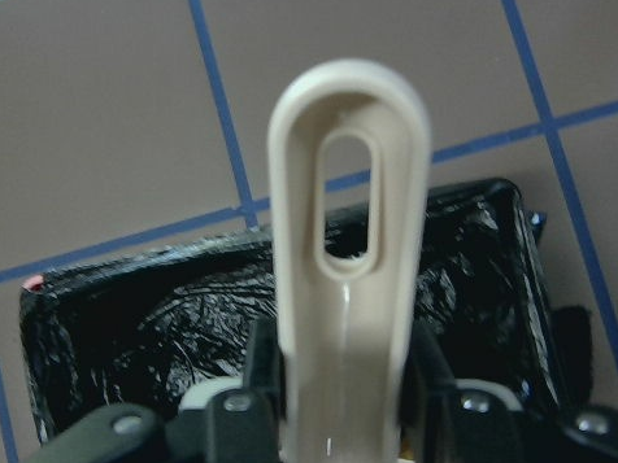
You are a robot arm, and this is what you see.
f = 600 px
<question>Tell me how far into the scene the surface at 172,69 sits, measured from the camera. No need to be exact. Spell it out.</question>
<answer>Four hundred ninety-one millimetres.</answer>
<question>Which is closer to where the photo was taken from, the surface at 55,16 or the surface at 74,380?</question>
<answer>The surface at 74,380.</answer>
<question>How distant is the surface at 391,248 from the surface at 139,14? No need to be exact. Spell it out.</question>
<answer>Four hundred forty millimetres.</answer>
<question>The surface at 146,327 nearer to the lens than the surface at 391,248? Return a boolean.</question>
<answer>False</answer>
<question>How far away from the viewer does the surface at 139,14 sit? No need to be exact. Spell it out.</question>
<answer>Four hundred ninety-seven millimetres.</answer>
